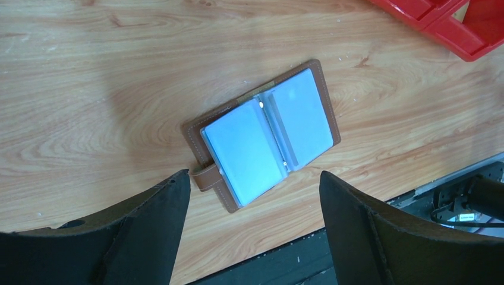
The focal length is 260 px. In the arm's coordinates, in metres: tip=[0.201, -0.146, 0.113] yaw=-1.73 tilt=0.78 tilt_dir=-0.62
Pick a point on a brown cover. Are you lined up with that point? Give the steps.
Brown cover: at (208, 180)
Spot straight below the gripper: (213, 145)
Gap right in the image ≈ -0.003 m
Gap up in the image ≈ -0.035 m
Image right, in the arm's axes = (cos(yaw), sin(yaw)) = (cos(-1.73), sin(-1.73)) = (-0.159, -0.987)
Image up, in the arm's axes = (-sin(yaw), cos(yaw)) = (0.987, -0.159)
Move = gap right · image right + gap up · image up = -0.003 · (-0.159, -0.987) + (-0.035) · (0.987, -0.159) = (-0.034, 0.009) m
Target = tip + move = (0.201, -0.146) + (-0.034, 0.009) = (0.167, -0.137) m
Length of the move = √((-0.034)² + 0.009²) = 0.035 m
Lined up (within 0.02 m)? 0.035 ≥ 0.02, so no
